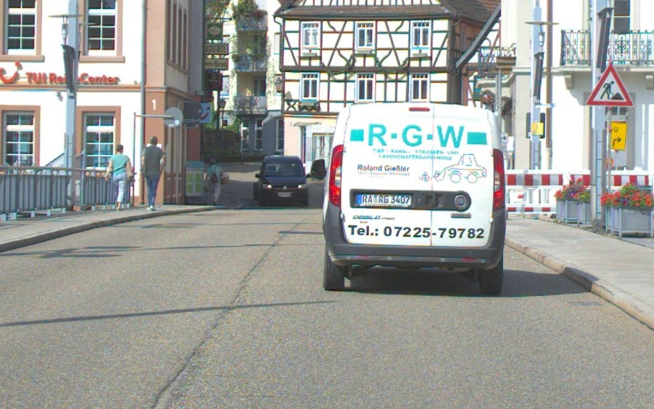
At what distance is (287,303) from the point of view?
1792cm

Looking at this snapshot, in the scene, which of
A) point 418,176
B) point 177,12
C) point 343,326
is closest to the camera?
point 343,326

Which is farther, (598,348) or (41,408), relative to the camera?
(598,348)

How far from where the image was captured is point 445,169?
19.6m

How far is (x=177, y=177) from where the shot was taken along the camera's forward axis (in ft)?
205

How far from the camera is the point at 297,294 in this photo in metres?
19.0

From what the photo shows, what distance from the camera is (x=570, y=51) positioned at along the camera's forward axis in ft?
172

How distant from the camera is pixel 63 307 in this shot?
17.0 metres

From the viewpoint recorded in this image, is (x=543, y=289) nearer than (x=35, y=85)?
Yes

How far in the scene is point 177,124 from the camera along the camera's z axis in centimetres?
6252

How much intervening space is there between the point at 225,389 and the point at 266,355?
1.88 m

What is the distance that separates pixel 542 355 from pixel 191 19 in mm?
51496

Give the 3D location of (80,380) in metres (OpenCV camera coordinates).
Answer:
(-1.40, 0.99, 11.94)

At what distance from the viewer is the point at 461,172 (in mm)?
19640

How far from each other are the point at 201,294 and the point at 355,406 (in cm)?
768

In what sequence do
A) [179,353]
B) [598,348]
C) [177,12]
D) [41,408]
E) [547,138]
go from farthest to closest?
[177,12], [547,138], [598,348], [179,353], [41,408]

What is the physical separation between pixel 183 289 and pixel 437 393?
7.62m

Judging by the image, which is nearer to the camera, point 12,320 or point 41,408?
point 41,408

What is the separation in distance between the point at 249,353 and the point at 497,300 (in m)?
5.66

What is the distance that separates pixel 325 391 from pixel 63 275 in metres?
9.32

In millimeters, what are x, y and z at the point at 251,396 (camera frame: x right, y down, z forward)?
(-412, 1042, 11450)

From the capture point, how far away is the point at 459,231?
19639 millimetres

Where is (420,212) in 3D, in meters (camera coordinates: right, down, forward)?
(0.87, 0.07, 19.64)
